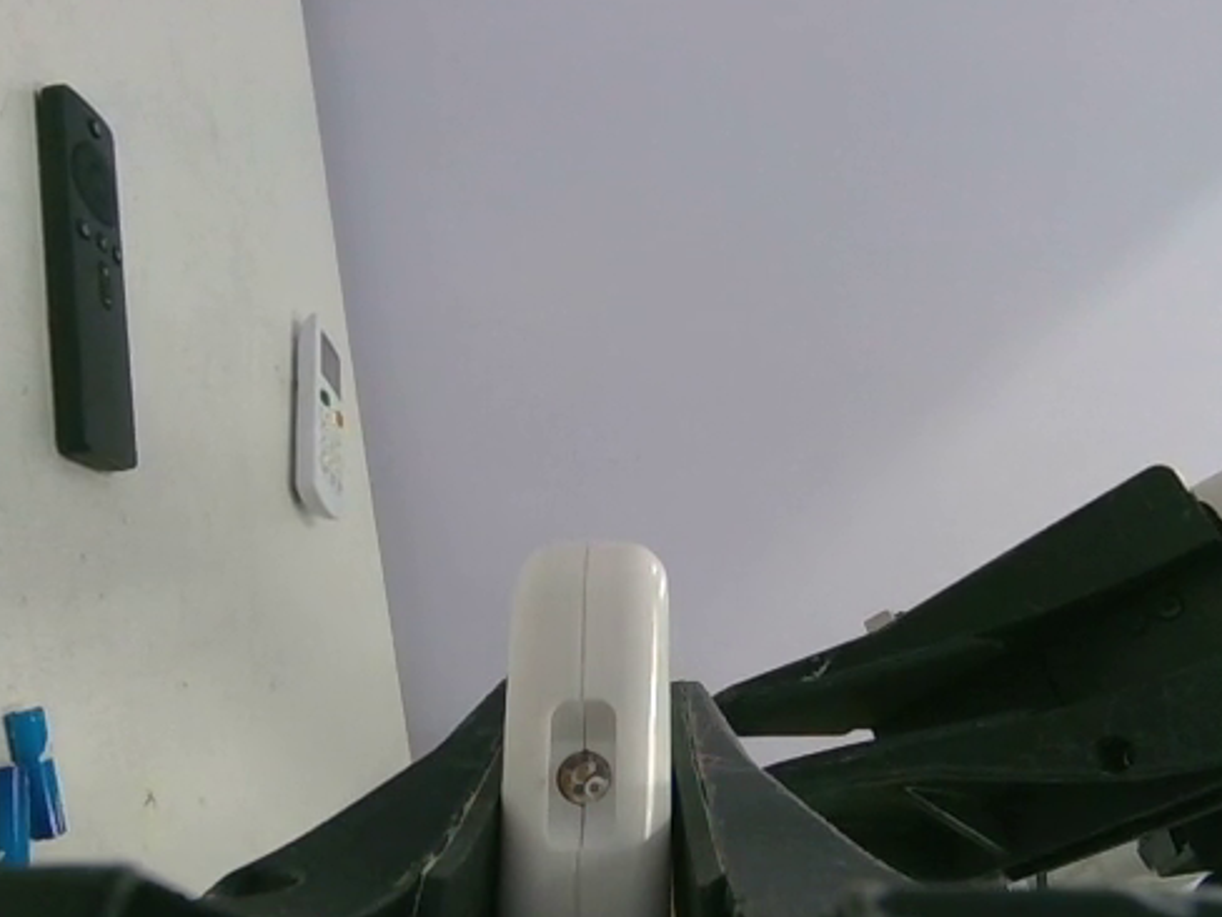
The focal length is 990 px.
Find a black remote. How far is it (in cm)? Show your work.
Position in the image: (91, 384)
Edges: (74, 92), (97, 470)
Size in the image = √((97 − 74)² + (470 − 92)²) = 379 px
Real size ≈ 15.2 cm
Distance = focal length × real size / size in the image = 990 × 15.2 / 379 = 39.7 cm
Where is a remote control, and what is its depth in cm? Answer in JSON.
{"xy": [321, 414], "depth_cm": 64.0}
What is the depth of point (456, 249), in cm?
81.8
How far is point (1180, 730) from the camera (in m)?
0.204
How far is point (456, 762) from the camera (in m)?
0.105
